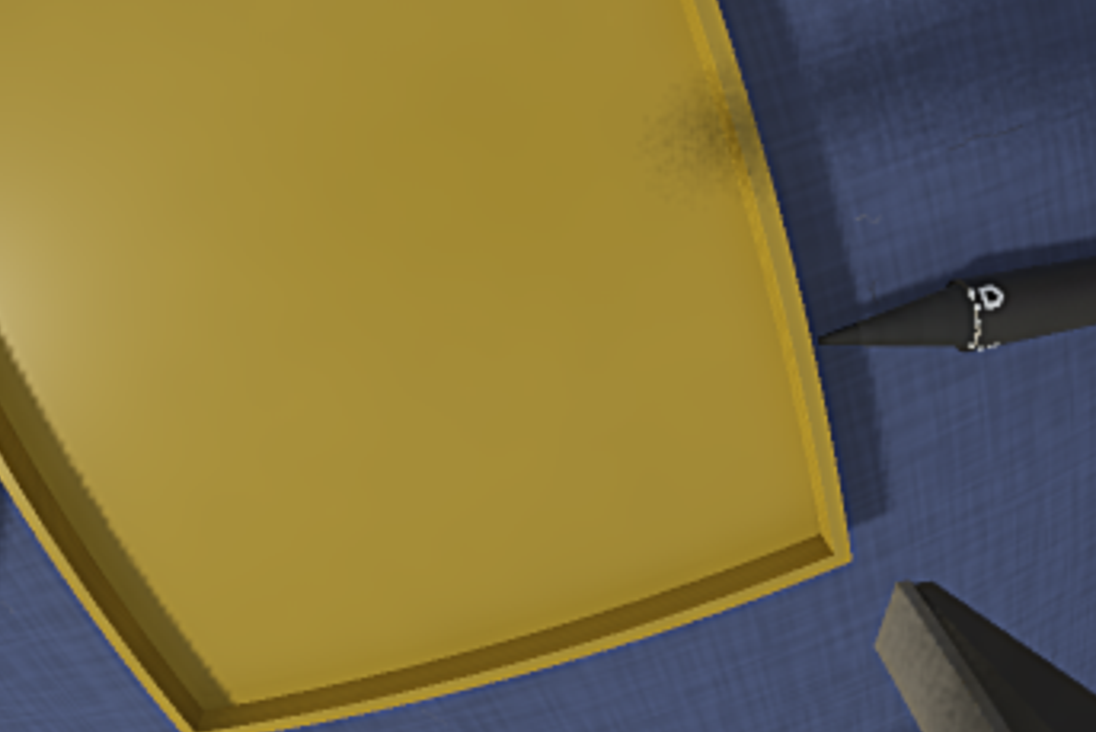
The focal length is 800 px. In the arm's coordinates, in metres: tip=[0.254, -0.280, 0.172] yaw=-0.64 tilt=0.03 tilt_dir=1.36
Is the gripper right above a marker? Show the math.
Marker: at (1062, 295)
Spot straight below the gripper: (430, 344)
Gap right in the picture ≈ 0.131 m
Gap up in the picture ≈ 0.013 m
Picture right, in the arm's axes = (cos(yaw), sin(yaw)) = (cos(-0.64), sin(-0.64)) = (0.802, -0.597)
Picture up, in the arm's axes = (-sin(yaw), cos(yaw)) = (0.597, 0.802)
Move = gap right × picture right + gap up × picture up = 0.131 × (0.802, -0.597) + 0.013 × (0.597, 0.802) = (0.113, -0.068) m
Goal = tip + move = (0.254, -0.280) + (0.113, -0.068) = (0.367, -0.348) m
Length of the move = √(0.113² + (-0.068)²) = 0.132 m
Lined up (within 0.02 m)? 0.132 ≥ 0.02, so no
